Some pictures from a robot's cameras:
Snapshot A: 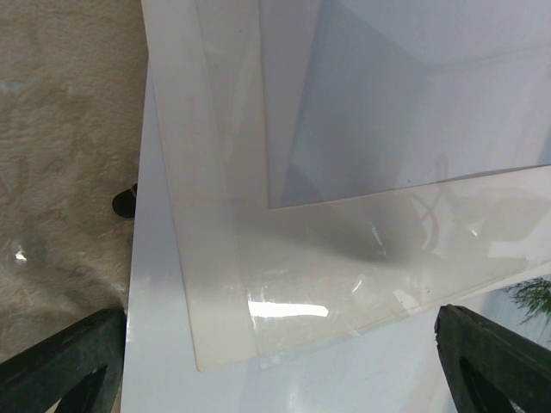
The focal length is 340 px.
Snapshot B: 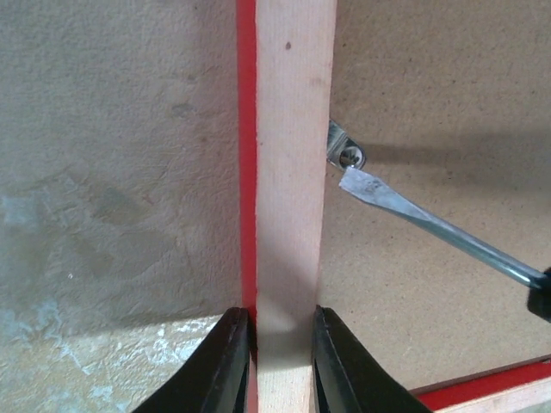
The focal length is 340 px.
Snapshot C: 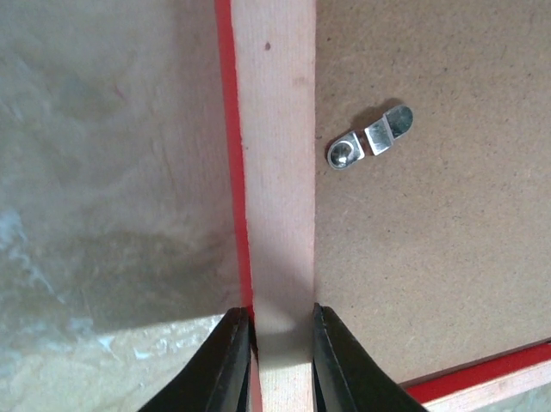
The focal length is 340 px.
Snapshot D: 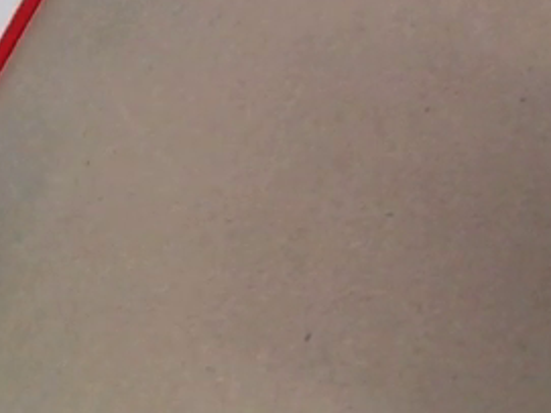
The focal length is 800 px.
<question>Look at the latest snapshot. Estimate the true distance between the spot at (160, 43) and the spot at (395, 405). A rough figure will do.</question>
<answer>15 centimetres</answer>
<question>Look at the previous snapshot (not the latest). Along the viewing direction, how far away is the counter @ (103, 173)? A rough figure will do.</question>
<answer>8 centimetres</answer>
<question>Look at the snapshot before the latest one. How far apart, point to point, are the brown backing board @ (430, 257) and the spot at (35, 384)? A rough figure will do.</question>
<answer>12 centimetres</answer>
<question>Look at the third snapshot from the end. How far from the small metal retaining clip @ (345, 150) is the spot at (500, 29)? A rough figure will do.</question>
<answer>5 centimetres</answer>
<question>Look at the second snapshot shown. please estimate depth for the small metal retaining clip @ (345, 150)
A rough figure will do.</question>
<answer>8 centimetres</answer>
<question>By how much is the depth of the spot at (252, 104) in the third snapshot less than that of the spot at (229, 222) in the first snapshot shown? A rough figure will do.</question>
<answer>3 centimetres</answer>
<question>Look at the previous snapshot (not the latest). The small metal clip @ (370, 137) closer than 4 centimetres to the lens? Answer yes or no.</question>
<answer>no</answer>
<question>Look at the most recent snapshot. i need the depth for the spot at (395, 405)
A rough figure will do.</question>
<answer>20 centimetres</answer>
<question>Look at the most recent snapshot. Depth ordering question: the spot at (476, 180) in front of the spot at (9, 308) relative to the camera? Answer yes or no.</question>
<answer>yes</answer>
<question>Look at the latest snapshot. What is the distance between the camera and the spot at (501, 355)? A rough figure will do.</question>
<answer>19 centimetres</answer>
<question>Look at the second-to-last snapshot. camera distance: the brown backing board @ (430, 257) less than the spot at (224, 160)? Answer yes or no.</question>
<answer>no</answer>
